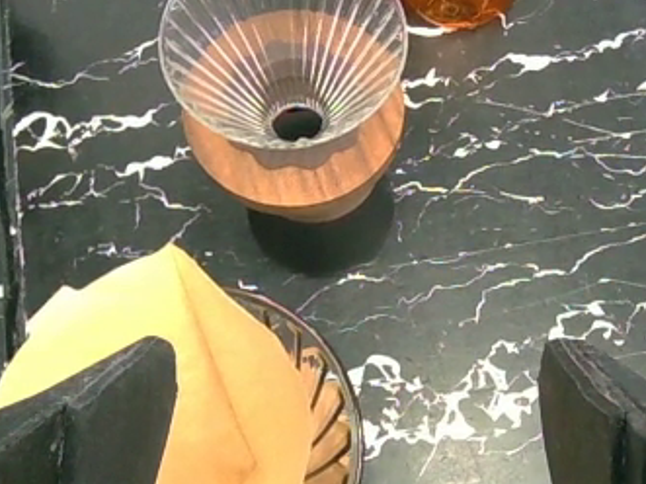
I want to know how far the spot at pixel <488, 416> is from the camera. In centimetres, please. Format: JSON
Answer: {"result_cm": 44.1}
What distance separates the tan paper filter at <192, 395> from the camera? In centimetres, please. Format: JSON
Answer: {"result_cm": 27.9}
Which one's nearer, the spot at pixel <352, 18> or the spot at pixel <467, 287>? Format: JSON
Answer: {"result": "spot at pixel <352, 18>"}
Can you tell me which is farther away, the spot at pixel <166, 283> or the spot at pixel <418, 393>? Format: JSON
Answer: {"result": "spot at pixel <418, 393>"}
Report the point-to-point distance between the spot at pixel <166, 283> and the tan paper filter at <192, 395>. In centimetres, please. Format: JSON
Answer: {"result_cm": 5.2}
